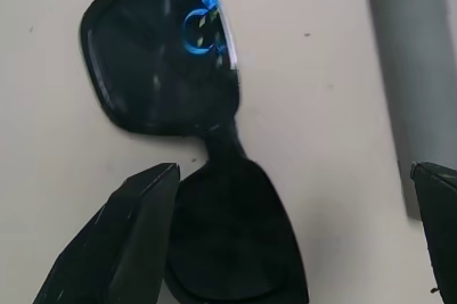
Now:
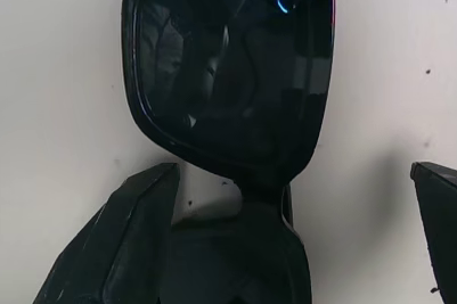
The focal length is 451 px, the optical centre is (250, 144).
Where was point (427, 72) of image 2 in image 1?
[307, 35]
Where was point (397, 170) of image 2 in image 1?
[316, 110]
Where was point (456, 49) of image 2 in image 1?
[319, 15]
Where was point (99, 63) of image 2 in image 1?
[86, 84]
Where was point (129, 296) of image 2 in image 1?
on the gripper
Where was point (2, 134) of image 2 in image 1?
[29, 155]
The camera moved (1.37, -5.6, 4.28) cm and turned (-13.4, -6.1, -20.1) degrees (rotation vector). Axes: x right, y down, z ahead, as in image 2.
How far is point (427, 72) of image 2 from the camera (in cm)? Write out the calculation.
Same point in image 1: (307, 35)
Lens distortion: small
Without the rotation = (307, 35) rotated by (13.4, 6.1, 20.1) degrees = (421, -48)
Disparity in y = -48 - 72 = -120 px
Pixels from centre = -48 - 144 = -192 px
Depth = (focal length × move down - pixels from centre × move ahead) / disparity = (451 × (-5.6) - (-192) × 4.28) / (-120) = (-2525.6 - (-821.76)) / (-120) = -1703.84 / (-120) = 14.2 cm
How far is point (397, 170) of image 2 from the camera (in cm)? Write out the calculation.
Same point in image 1: (316, 110)
Lens distortion: small
Without the rotation = (316, 110) rotated by (13.4, 6.1, 20.1) degrees = (396, 36)
Disparity in y = 36 - 170 = -134 px
Pixels from centre = 36 - 144 = -108 px
Depth = (focal length × move down - pixels from centre × move ahead) / disparity = (451 × (-5.6) - (-108) × 4.28) / (-134) = (-2525.6 - (-462.24)) / (-134) = -2063.36 / (-134) = 15.4 cm
